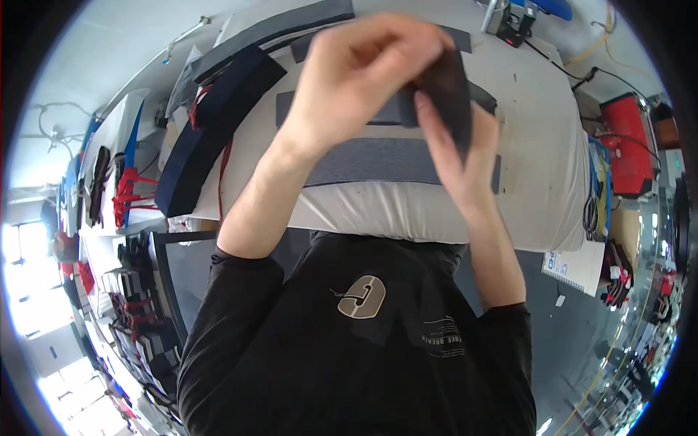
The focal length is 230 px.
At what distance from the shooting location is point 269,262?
0.30 m

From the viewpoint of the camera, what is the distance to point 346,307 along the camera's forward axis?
27.2 cm

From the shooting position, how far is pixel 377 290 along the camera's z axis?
31.8 cm

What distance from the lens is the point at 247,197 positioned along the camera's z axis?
20.2 centimetres

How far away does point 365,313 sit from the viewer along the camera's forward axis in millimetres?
267

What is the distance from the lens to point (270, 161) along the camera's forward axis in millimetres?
164

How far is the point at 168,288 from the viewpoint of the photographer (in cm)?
69.6

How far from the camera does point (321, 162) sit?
0.46 metres

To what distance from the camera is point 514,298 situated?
23.7 cm

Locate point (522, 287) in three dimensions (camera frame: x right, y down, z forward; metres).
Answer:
(0.247, 0.085, 0.240)

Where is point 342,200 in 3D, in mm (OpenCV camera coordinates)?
(-14, -58, 475)

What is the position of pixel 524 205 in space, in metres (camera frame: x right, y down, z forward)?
(0.422, -0.053, 0.416)
